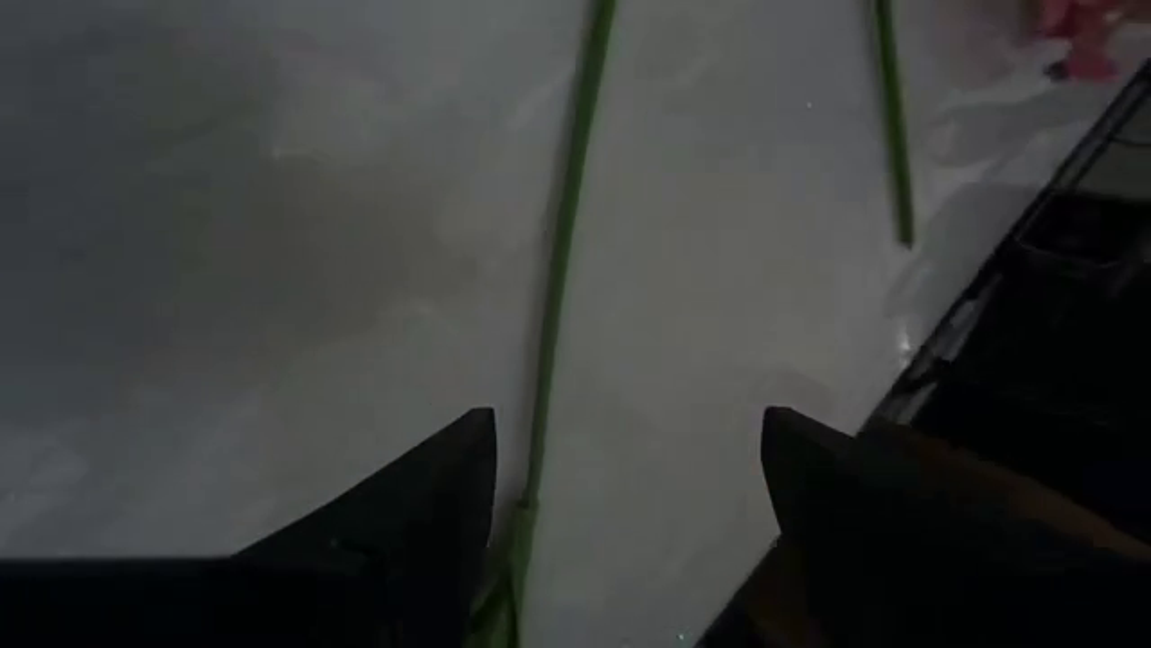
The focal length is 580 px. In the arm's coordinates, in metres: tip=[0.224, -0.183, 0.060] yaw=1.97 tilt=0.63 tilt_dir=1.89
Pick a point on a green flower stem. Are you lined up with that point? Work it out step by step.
Green flower stem: pixel (562, 270)
Going straight down, the gripper lands at: (476, 325)
Gap right in the picture ~ 0.025 m
Gap up in the picture ~ 0.011 m
Picture right, in the arm's axes = (cos(yaw), sin(yaw)) = (cos(1.97), sin(1.97)) = (-0.389, 0.921)
Picture up, in the arm's axes = (-sin(yaw), cos(yaw)) = (-0.921, -0.389)
Move = gap right * picture right + gap up * picture up = 0.025 * (-0.389, 0.921) + 0.011 * (-0.921, -0.389) = (-0.020, 0.019) m
Target = tip + move = (0.224, -0.183) + (-0.020, 0.019) = (0.204, -0.164) m
Length of the move = sqrt((-0.020)**2 + 0.019**2) = 0.028 m
Lined up (within 0.02 m)? 0.028 >= 0.02, so no
